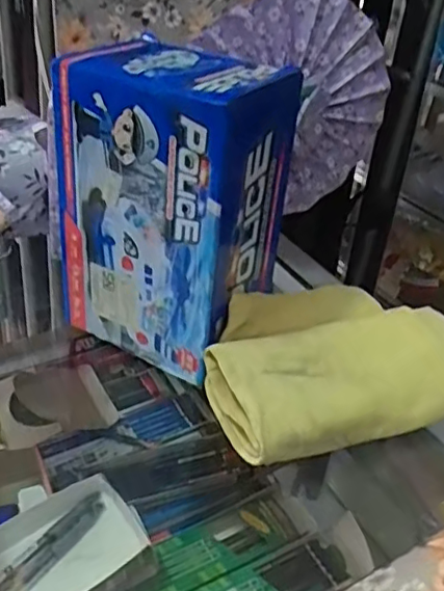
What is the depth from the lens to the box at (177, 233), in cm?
41.2
